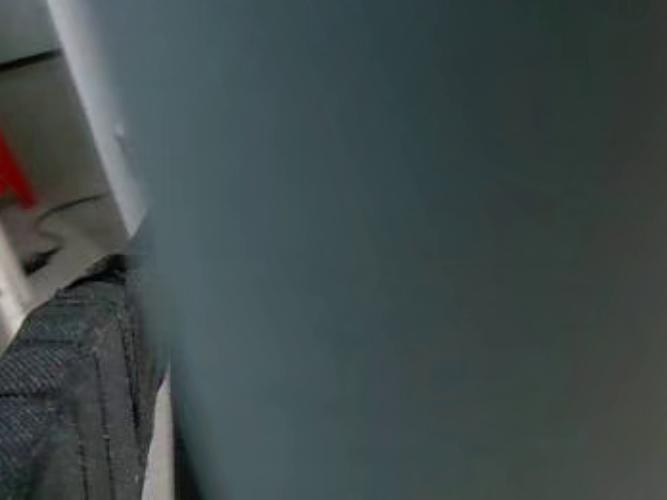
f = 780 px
1. The spot at pixel (91, 311) and the spot at pixel (457, 282): distance in inches? Return JSON.
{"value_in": 1.8}
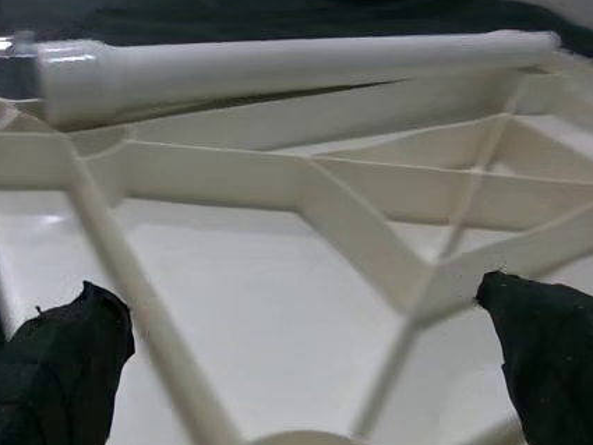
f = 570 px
2. The spot at pixel (98, 310) and the spot at pixel (387, 81): distance in inches? Return JSON.
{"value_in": 13.0}
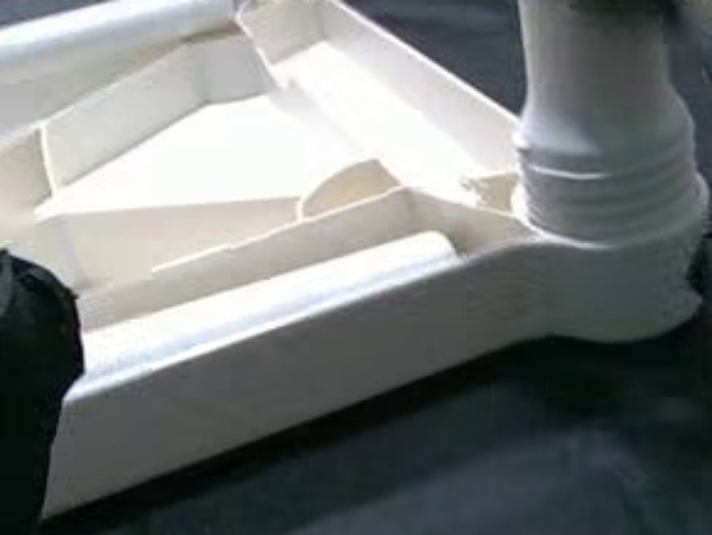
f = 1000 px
3. The spot at pixel (551, 425) and the spot at pixel (276, 89): distance in inches? Return JSON.
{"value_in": 9.8}
